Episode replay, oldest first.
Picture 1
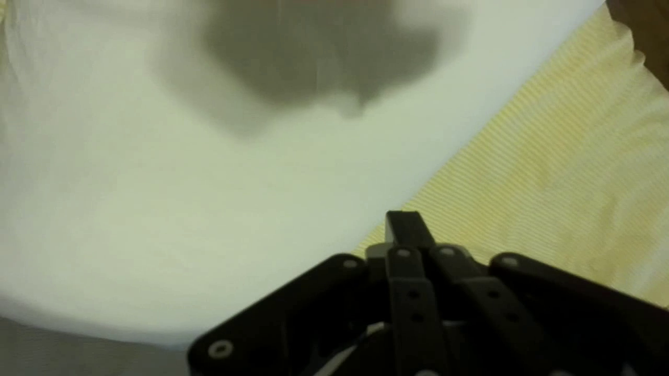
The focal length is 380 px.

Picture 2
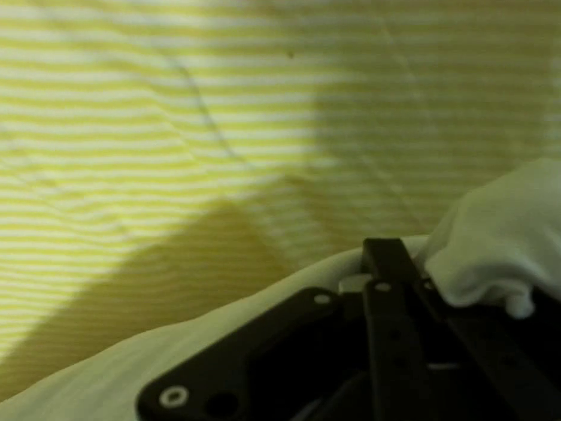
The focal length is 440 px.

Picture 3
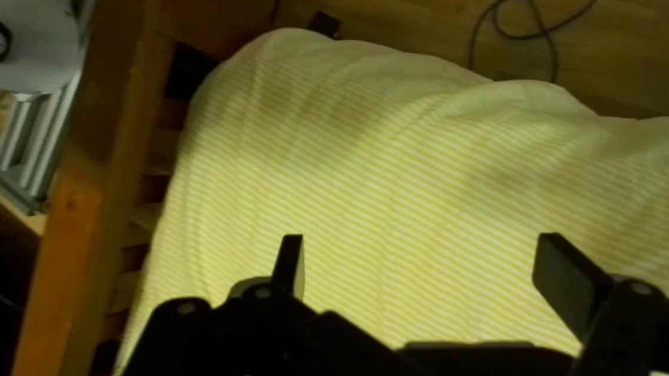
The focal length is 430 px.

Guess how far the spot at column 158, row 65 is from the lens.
Depth: 43.7 cm.

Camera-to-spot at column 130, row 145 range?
44.5 cm or so.

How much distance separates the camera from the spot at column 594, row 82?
I'd estimate 106.8 cm.

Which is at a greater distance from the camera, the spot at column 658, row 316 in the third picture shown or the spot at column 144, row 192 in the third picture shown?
It would be the spot at column 144, row 192 in the third picture shown.

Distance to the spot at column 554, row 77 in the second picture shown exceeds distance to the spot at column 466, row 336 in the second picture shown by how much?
Around 7.6 cm, I think.

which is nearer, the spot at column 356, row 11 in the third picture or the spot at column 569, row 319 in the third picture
The nearer one is the spot at column 569, row 319 in the third picture.

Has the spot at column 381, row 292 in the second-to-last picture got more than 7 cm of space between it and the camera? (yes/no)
Yes

